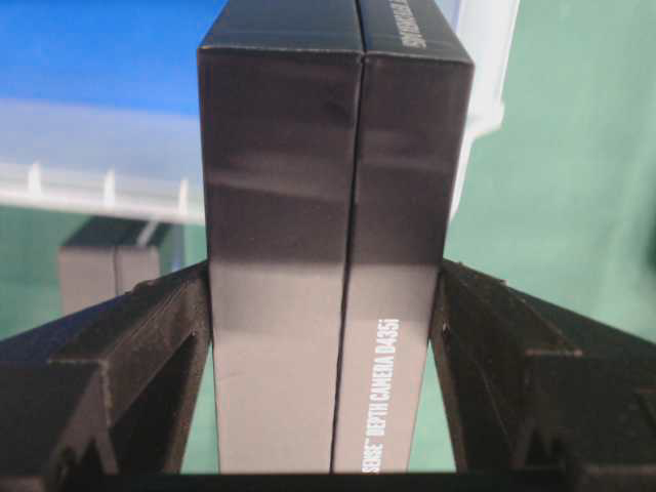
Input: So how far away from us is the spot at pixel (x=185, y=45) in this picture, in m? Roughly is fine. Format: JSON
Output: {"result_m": 0.37}
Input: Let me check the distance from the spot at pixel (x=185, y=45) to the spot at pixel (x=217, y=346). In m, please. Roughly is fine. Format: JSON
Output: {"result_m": 0.27}
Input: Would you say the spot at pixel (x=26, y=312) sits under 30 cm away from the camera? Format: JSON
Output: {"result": false}
